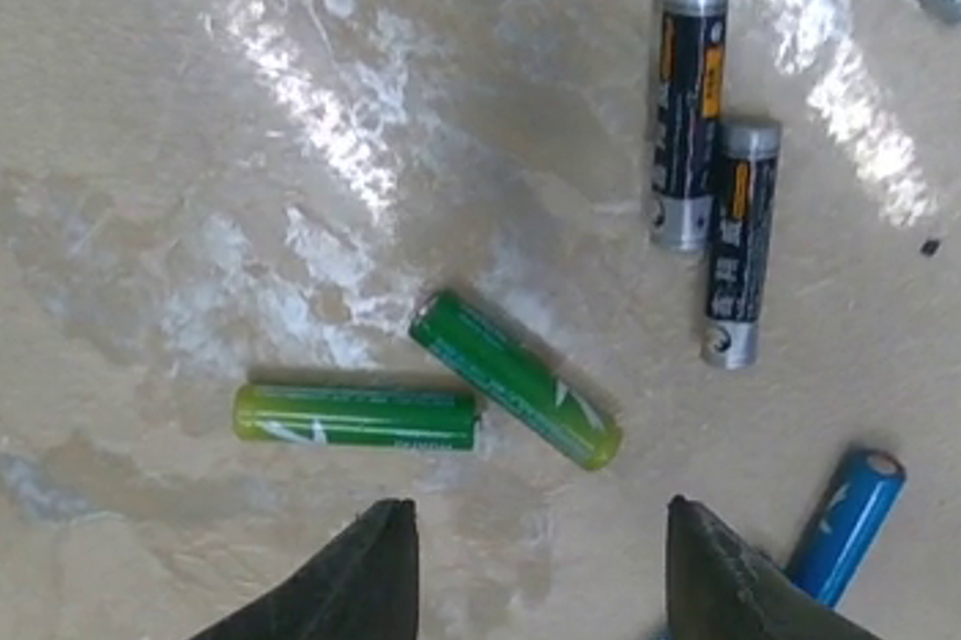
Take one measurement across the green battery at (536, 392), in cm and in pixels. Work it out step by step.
Actual span ≈ 4.3 cm
Endpoints: (421, 307), (614, 451)
Span in pixels = sqrt((614 - 421)^2 + (451 - 307)^2) = 241 px
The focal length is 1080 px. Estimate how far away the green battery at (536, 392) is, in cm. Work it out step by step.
Depth = focal length * actual span / span in pixels = 1080 * 4.3 / 241 = 19.3 cm
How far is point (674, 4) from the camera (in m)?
0.158
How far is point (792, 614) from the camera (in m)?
0.098
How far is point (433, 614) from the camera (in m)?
0.224
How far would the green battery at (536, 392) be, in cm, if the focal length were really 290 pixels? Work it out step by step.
Depth = focal length * actual span / span in pixels = 290 * 4.3 / 241 = 5.2 cm
